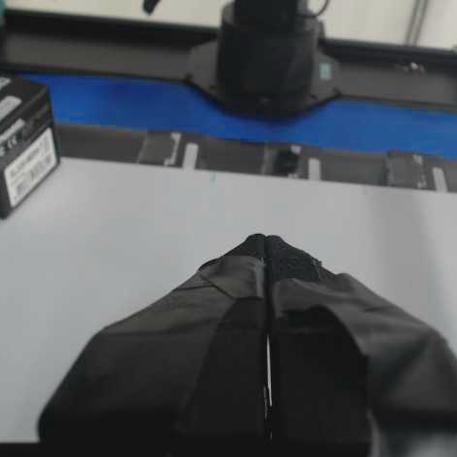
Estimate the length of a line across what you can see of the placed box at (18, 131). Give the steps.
Physical size ≈ 7.3 cm
Opposite edges: (18, 77), (18, 206)
Size in pixels = 206 − 77 = 129 px
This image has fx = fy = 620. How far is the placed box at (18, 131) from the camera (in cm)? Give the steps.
Distance = focal length × physical size / size in pixels = 620 × 7.3 / 129 = 35.1 cm
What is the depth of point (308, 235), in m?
0.361
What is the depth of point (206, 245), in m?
0.345
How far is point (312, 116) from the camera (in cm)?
74.3
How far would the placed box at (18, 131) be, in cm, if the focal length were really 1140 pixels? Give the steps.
Distance = focal length × physical size / size in pixels = 1140 × 7.3 / 129 = 64.5 cm
